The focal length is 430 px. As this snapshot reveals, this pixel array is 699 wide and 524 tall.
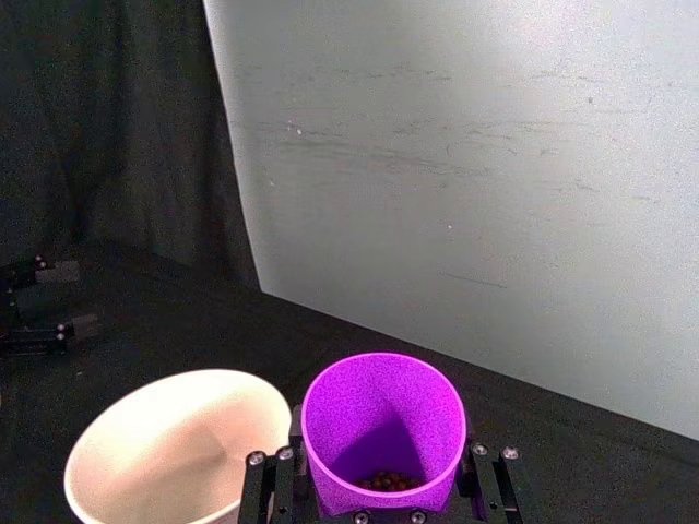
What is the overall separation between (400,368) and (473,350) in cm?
69.9

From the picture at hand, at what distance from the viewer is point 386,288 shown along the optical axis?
0.868 m

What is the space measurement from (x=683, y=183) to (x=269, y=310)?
0.560 meters

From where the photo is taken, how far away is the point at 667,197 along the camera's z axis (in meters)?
0.562

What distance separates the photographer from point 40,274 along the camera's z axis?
1.294 ft

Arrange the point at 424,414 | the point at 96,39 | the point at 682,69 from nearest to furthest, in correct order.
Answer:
the point at 424,414, the point at 682,69, the point at 96,39

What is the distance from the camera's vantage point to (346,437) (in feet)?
0.528

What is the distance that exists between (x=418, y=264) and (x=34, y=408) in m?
0.603

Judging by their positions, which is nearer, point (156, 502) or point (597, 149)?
point (156, 502)

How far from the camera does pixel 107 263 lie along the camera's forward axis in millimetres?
720

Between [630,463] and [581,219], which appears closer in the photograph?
[630,463]

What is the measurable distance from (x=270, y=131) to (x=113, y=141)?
313 mm

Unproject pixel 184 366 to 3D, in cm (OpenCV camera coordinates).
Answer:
(-18.0, 11.3, 46.8)

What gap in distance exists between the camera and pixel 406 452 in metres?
0.163

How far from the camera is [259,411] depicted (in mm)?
317

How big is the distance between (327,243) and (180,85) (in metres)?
0.426

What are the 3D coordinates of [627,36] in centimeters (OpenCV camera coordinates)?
(34.6, -28.1, 52.9)

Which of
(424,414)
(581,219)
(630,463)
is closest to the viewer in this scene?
(424,414)

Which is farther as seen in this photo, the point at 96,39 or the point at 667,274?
the point at 96,39

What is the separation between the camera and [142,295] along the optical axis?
2.020 ft

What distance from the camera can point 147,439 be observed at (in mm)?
310

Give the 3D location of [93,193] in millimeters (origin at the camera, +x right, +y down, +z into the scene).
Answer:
(-515, -139, 860)

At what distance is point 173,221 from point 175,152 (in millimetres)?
149
